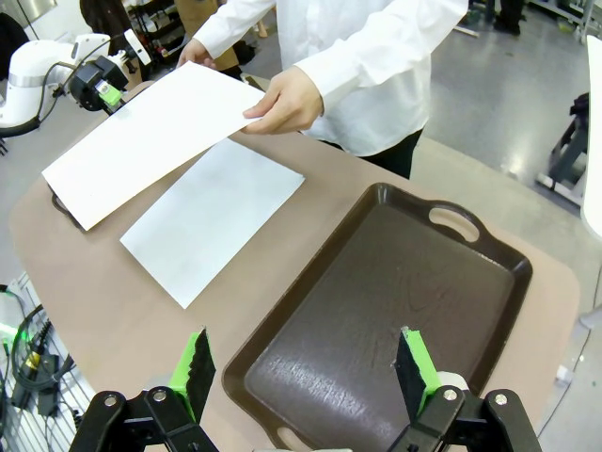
Prompt: What's the depth to the spot at pixel (472, 20), in cm?
Response: Its depth is about 222.6 centimetres.

Prompt: What's the depth to the spot at pixel (201, 282), in cm?
Response: Its depth is about 54.9 centimetres.

Prompt: What's the depth to the spot at pixel (163, 39), in cm?
Response: Its depth is about 235.3 centimetres.

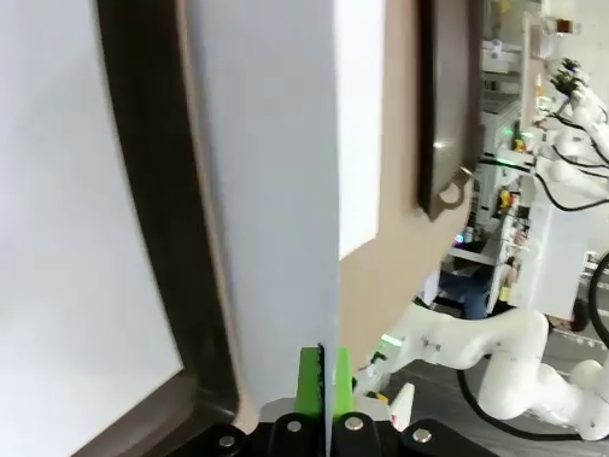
Prompt: What's the depth to the spot at pixel (105, 1), in cm?
Response: Its depth is about 18.9 centimetres.

Prompt: What's the depth to the spot at pixel (230, 264), in cm?
Response: Its depth is about 25.2 centimetres.

Prompt: What's the depth to the spot at pixel (133, 50), in cm?
Response: Its depth is about 21.1 centimetres.

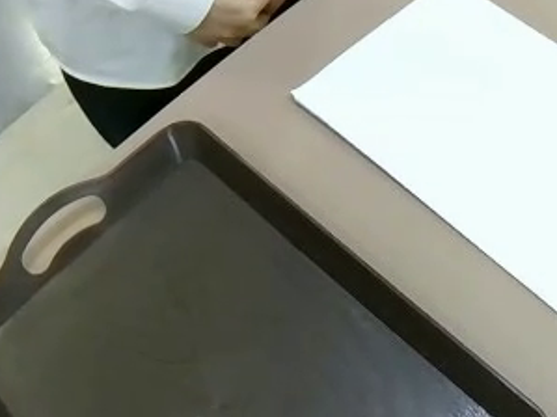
Prompt: What's the depth to the spot at pixel (407, 80), in cm?
Response: Its depth is about 57.4 centimetres.

Prompt: What's the depth to the spot at pixel (500, 358), in cm?
Response: Its depth is about 44.7 centimetres.

Prompt: What's the depth to the spot at pixel (468, 252), in cm?
Response: Its depth is about 49.0 centimetres.

